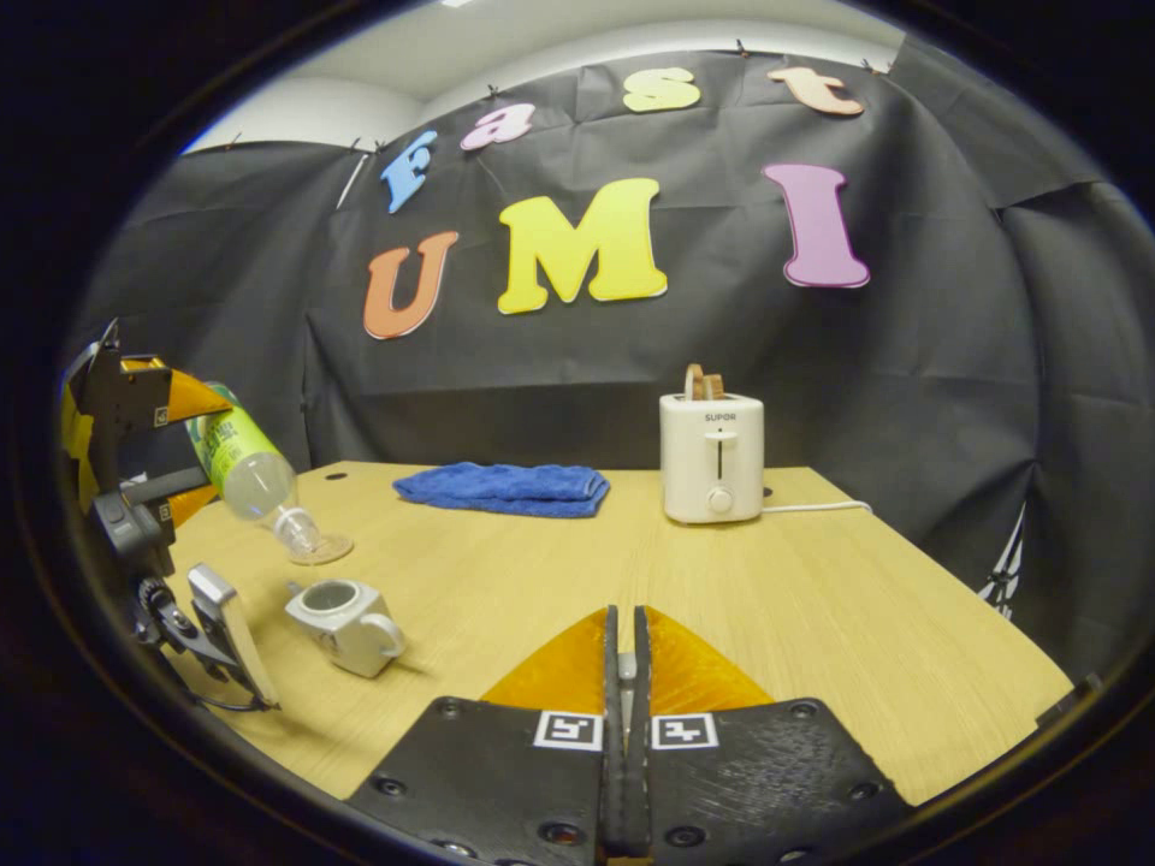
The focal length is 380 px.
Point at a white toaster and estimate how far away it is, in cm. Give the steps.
Location: (711, 457)
Opposite edges: (661, 458), (763, 458)
Span in pixels = 763 - 661 = 102 px
Real span ≈ 12.4 cm
Depth = focal length · real span / span in pixels = 380 · 12.4 / 102 = 46.2 cm
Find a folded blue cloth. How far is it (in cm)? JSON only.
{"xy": [503, 487], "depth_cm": 55.5}
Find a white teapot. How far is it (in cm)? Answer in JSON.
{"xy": [343, 621], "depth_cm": 15.3}
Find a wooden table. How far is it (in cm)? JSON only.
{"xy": [822, 614], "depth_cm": 24.0}
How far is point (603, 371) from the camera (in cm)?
68.8
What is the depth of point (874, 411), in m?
0.58
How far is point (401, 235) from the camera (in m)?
0.76
